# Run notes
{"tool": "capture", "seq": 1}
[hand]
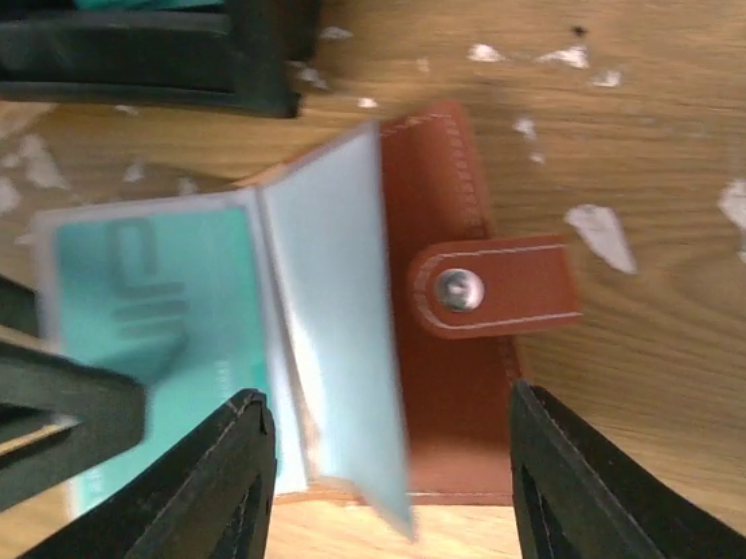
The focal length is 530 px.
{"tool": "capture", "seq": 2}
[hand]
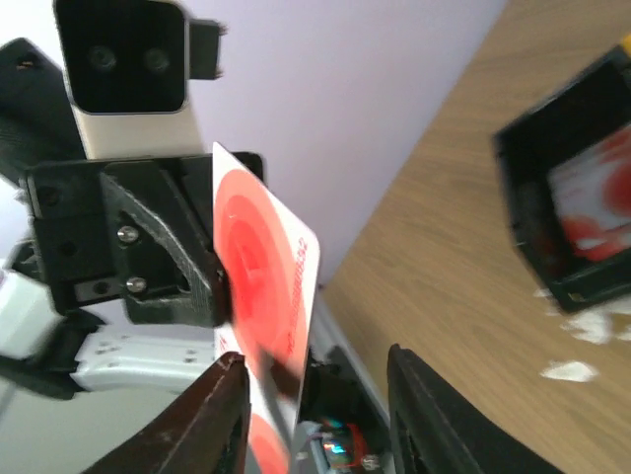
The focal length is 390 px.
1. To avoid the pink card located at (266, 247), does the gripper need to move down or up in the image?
down
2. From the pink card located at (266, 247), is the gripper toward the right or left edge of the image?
right
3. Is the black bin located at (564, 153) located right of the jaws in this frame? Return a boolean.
true
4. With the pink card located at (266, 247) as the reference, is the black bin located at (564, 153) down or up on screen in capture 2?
up
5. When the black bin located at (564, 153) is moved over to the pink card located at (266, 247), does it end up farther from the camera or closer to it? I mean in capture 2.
closer
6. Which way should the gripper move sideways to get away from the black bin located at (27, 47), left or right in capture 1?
right
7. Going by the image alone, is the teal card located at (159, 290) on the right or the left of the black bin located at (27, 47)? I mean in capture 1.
right
